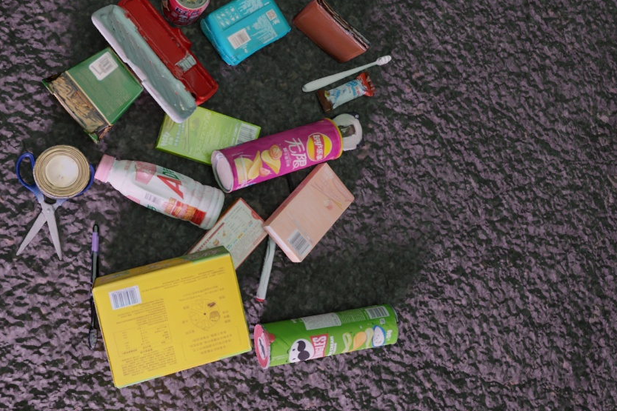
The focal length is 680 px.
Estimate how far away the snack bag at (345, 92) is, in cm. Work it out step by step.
Opposite edges: (320, 103), (371, 82)
True size across the view ≈ 9.8 cm
Size in pixels = sqrt((371 - 320)^2 + (103 - 82)^2) = 55 px
Depth = focal length * true size / size in pixels = 680 * 9.8 / 55 = 121.2 cm
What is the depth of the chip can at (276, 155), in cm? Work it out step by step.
Opposite edges: (213, 173), (341, 134)
True size across the view ≈ 21.5 cm
Size in pixels = sqrt((341 - 213)^2 + (173 - 134)^2) = 134 px
Depth = focal length * true size / size in pixels = 680 * 21.5 / 134 = 109.1 cm
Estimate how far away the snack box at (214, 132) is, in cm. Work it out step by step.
Opposite edges: (165, 115), (249, 141)
True size across the view ≈ 14.1 cm
Size in pixels = sqrt((249 - 165)^2 + (141 - 115)^2) = 88 px
Depth = focal length * true size / size in pixels = 680 * 14.1 / 88 = 109.0 cm
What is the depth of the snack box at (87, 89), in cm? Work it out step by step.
Opposite edges: (43, 79), (98, 142)
True size across the view ≈ 12.3 cm
Size in pixels = sqrt((98 - 43)^2 + (142 - 79)^2) = 84 px
Depth = focal length * true size / size in pixels = 680 * 12.3 / 84 = 99.6 cm
